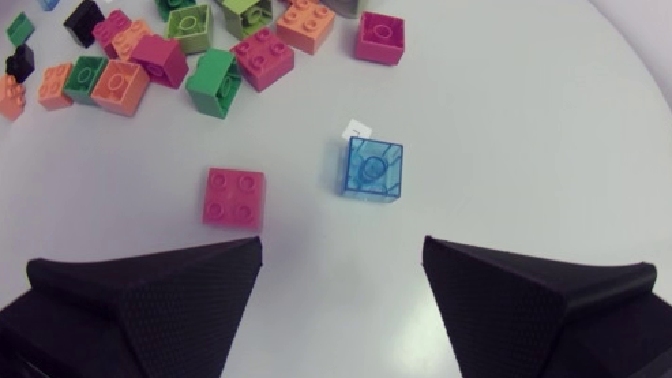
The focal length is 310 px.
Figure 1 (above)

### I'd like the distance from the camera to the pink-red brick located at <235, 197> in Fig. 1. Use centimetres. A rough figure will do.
16

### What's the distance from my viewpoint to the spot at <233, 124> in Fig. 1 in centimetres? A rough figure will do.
19

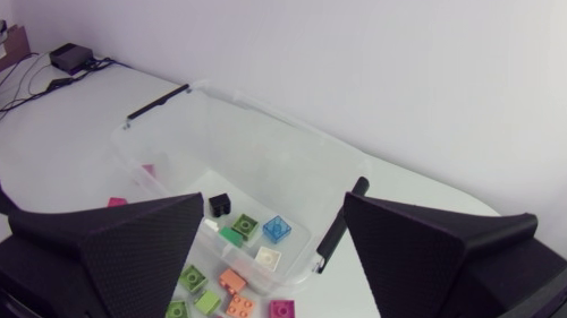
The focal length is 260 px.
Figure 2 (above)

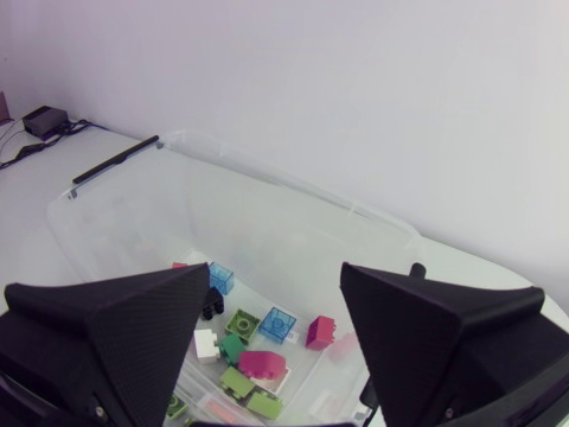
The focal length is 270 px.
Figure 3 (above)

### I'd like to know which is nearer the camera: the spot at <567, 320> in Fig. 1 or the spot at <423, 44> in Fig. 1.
spot at <567, 320> in Fig. 1

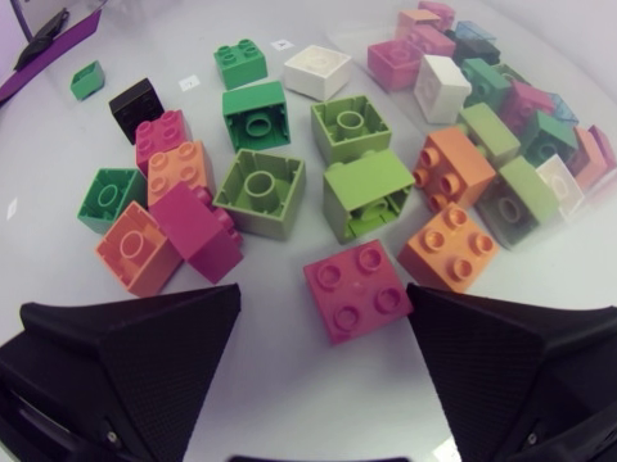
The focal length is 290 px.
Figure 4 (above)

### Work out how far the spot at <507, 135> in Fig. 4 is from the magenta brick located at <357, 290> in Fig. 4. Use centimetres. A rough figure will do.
9

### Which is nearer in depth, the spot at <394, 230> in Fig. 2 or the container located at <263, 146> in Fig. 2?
spot at <394, 230> in Fig. 2

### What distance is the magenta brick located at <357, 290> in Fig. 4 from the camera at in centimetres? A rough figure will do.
10

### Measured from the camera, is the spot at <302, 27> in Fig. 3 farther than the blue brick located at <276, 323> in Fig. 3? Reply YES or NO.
YES

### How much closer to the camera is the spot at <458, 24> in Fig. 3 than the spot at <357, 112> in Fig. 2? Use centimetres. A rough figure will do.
29

